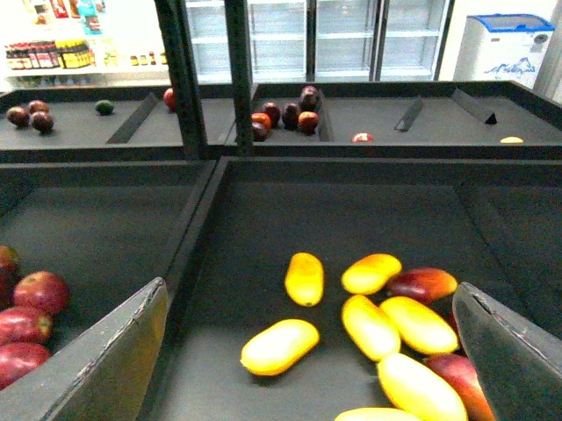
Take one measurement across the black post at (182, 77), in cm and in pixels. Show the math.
Real size ≈ 5.9 cm
Opposite edges: (171, 80), (196, 75)
Apparent size = √((196 − 171)² + (80 − 75)²) = 25 px
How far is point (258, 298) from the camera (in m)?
0.63
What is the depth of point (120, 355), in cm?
7.5
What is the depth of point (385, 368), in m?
0.45
